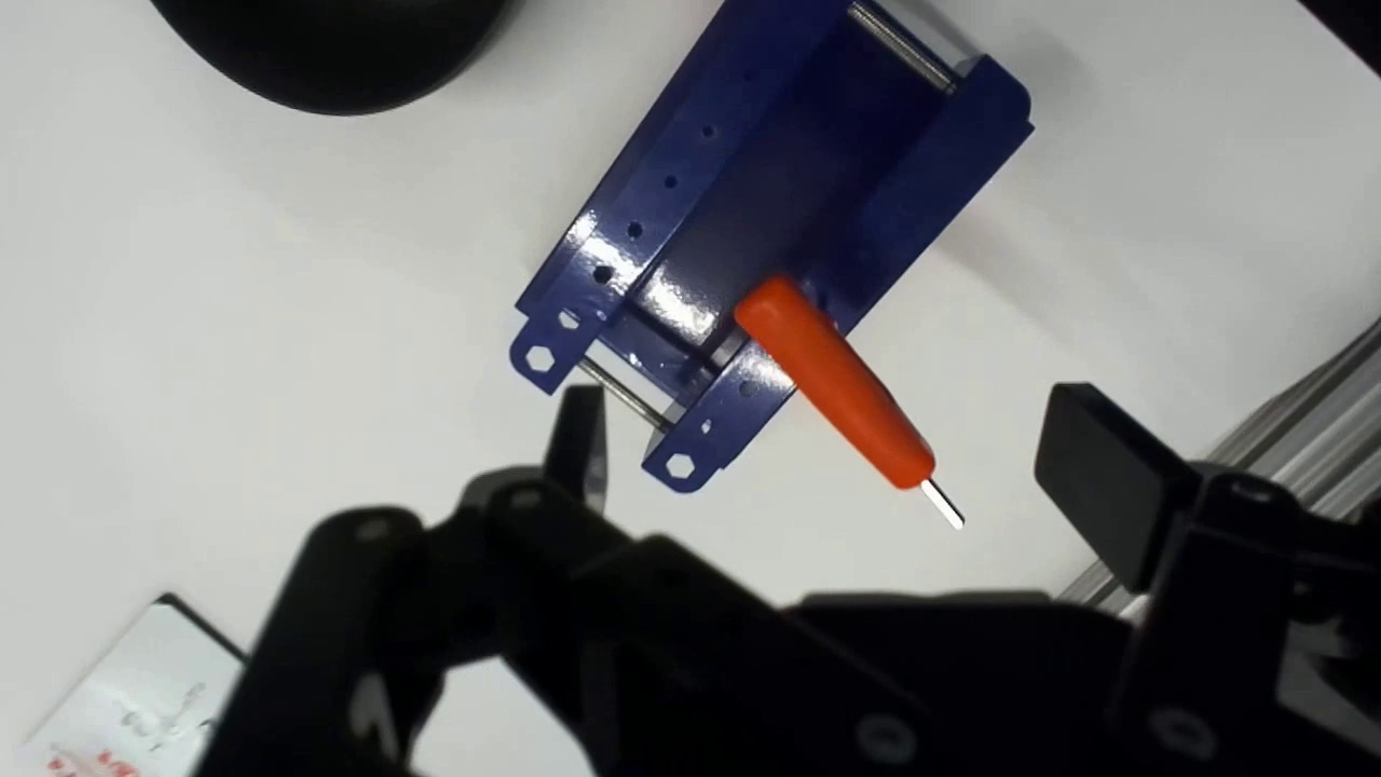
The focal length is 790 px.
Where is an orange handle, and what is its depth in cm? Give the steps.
Location: (783, 322)
Opposite edges: (755, 289), (928, 478)
Size in pixels = √((928 - 755)² + (478 - 289)²) = 256 px
Physical size ≈ 8.7 cm
Depth = focal length · physical size / size in pixels = 790 · 8.7 / 256 = 26.8 cm
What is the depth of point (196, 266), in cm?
44.8
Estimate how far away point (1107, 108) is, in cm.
34.6
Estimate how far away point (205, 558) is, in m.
0.51
